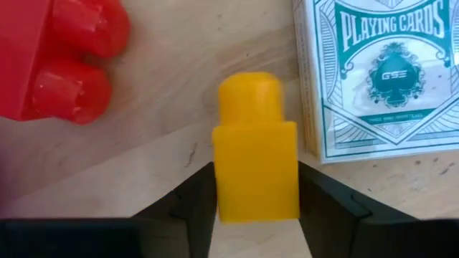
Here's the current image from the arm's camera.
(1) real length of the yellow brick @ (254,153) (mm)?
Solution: 57 millimeters
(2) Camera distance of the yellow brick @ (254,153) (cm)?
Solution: 8.8 centimeters
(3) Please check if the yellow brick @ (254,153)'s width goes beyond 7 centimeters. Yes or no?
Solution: no
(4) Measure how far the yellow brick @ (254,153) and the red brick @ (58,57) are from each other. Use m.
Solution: 0.087 meters
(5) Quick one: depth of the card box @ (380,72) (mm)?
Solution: 91 millimeters
